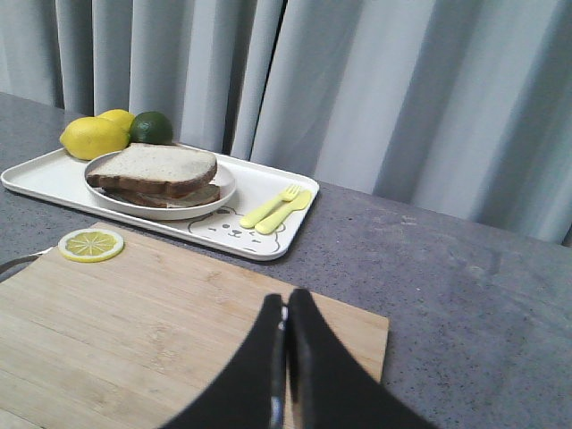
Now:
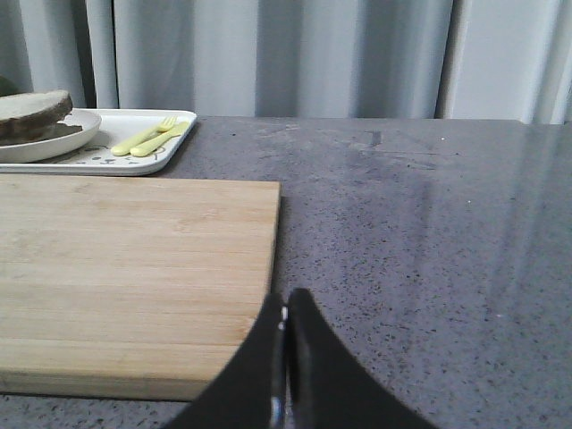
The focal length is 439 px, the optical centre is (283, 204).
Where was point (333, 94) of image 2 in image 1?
[459, 191]
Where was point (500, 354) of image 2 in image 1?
out of view
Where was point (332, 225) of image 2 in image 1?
[434, 392]
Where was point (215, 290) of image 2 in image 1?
out of view
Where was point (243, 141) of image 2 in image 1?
[358, 232]
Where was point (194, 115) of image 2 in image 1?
[317, 186]
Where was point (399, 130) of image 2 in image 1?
[522, 256]
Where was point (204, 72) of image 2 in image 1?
[335, 139]
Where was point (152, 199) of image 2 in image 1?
hidden
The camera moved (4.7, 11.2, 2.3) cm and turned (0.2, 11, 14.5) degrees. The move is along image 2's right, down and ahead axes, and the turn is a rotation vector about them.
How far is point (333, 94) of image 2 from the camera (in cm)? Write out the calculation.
Same point in image 1: (459, 191)
Lens distortion: small
Without the rotation = (459, 191) rotated by (-0.2, -11, -14.5) degrees = (360, 162)
Shift in y = 162 - 94 = 68 px
Pixels from centre = 162 - 204 = -42 px
Depth = (focal length * move down - pixels from centre * move ahead) / shift = (439 * 11.2 - (-42) * 2.3) / 68 = (4916.8 - (-96.6)) / 68 = 5013.4 / 68 = 73.7 cm
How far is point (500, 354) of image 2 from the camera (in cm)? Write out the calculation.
Same point in image 1: out of view, so can't triangulate
Estimated depth ~ 23.2 cm
